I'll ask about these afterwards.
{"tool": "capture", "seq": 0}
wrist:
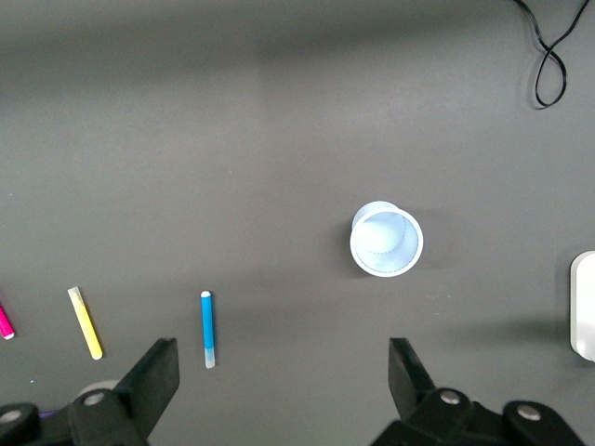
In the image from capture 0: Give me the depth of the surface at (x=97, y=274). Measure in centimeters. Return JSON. {"result_cm": 60.2}
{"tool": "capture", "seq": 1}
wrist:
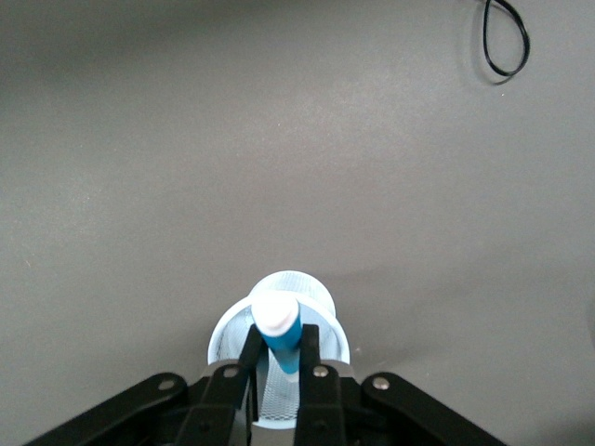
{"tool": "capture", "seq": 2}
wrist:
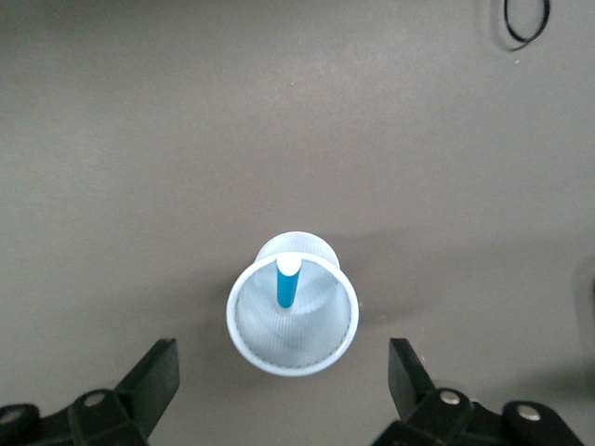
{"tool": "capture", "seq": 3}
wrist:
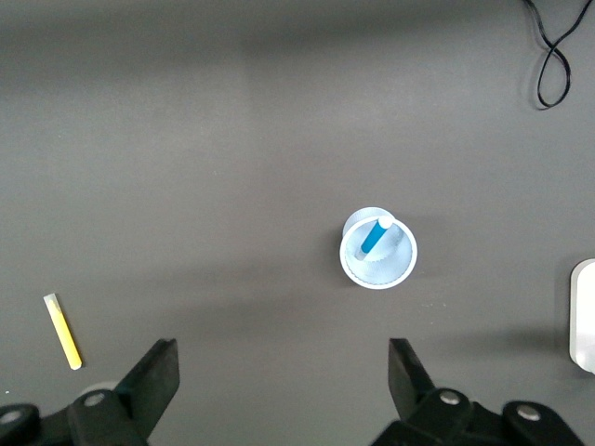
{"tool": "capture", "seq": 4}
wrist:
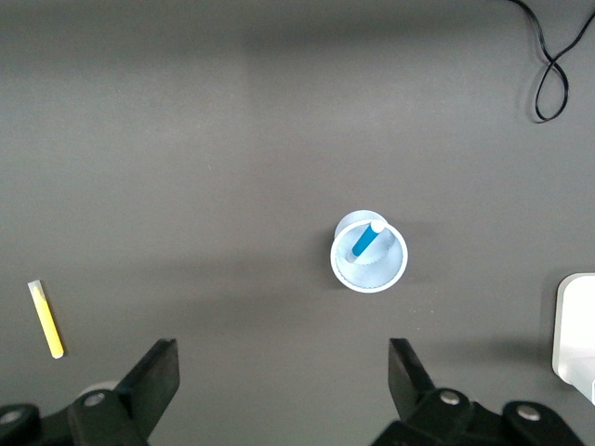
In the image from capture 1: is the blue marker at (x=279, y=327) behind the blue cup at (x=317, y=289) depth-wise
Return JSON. {"result": false}
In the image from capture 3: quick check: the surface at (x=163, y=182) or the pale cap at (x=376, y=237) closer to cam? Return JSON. {"result": "pale cap at (x=376, y=237)"}
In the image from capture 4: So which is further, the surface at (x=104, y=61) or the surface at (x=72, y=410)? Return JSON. {"result": "surface at (x=104, y=61)"}
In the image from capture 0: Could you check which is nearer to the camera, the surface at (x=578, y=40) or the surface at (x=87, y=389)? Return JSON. {"result": "surface at (x=578, y=40)"}
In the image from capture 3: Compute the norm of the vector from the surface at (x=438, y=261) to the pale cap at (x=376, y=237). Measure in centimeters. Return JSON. {"result_cm": 15.2}
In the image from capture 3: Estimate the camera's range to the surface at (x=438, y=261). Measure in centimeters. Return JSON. {"result_cm": 52.3}
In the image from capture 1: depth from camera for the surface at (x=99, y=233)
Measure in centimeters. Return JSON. {"result_cm": 32.3}
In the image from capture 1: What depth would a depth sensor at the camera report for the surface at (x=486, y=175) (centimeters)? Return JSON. {"result_cm": 32.0}
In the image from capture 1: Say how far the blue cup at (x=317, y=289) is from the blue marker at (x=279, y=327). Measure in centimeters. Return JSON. {"result_cm": 19.2}
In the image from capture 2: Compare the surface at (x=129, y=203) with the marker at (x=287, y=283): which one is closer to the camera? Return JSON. {"result": "marker at (x=287, y=283)"}
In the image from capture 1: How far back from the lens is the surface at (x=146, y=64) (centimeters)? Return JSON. {"result_cm": 31.9}
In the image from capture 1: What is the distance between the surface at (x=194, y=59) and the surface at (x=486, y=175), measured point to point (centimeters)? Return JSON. {"result_cm": 28.0}
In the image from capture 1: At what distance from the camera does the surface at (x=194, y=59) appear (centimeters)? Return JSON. {"result_cm": 31.9}
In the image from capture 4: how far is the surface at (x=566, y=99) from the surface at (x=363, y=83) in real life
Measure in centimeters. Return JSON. {"result_cm": 26.8}
